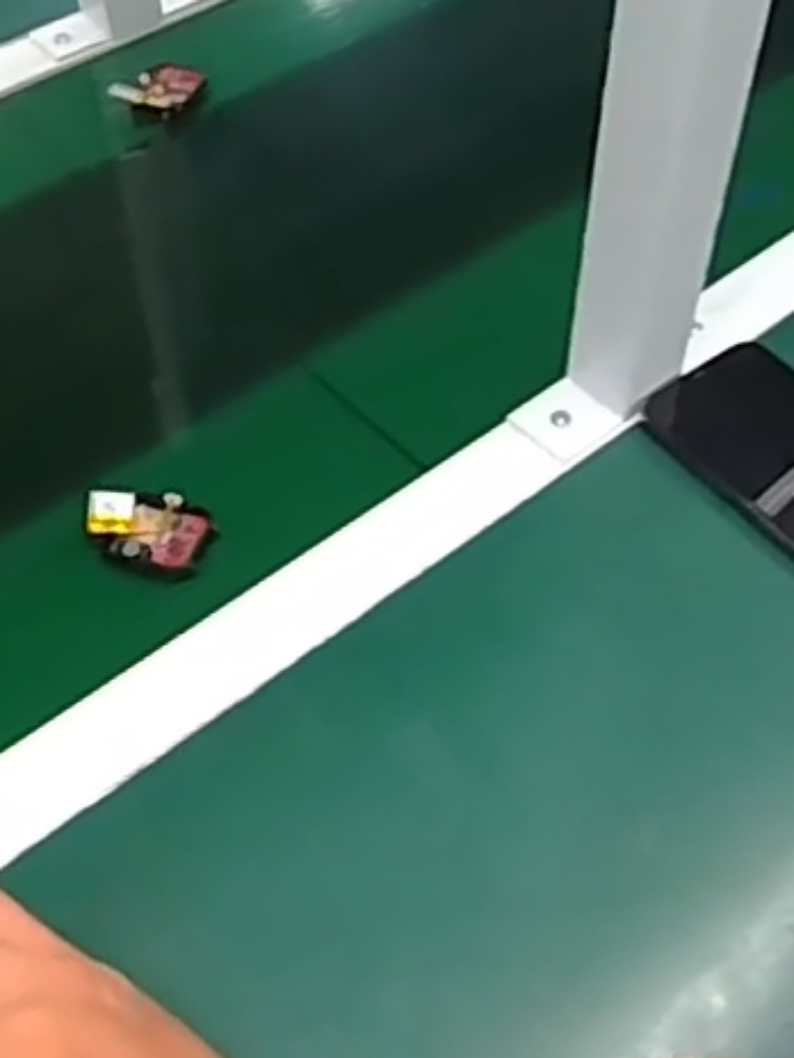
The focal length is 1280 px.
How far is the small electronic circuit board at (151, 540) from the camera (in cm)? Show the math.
Edges: (84, 530), (218, 535)
Physical span ≈ 5.9 cm
Span in pixels = √((218 - 84)² + (535 - 530)²) = 134 px
Distance = focal length × physical span / span in pixels = 1280 × 5.9 / 134 = 56.4 cm
